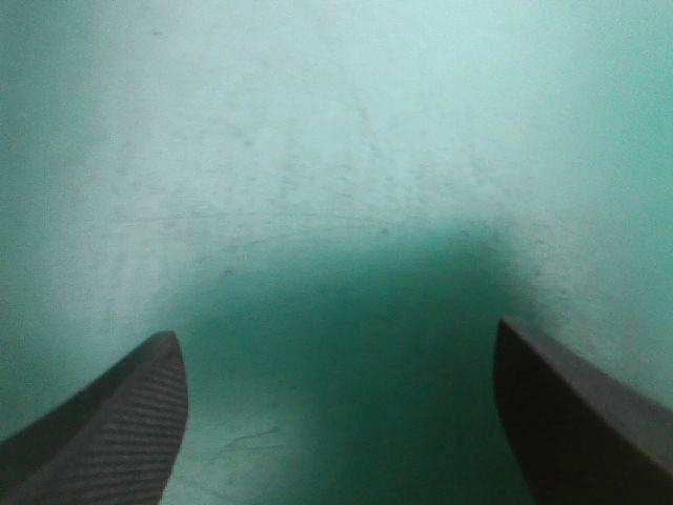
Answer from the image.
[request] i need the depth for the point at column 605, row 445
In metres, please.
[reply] I'd estimate 0.075 metres.
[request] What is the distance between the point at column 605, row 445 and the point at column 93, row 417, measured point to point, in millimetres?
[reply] Straight line: 76 millimetres.
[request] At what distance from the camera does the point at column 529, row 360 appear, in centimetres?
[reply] About 10.0 centimetres.
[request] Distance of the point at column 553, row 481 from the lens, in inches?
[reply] 3.7 inches from the camera.
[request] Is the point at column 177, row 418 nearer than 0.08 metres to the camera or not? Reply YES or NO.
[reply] NO
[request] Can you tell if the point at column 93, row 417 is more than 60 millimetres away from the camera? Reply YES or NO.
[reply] YES
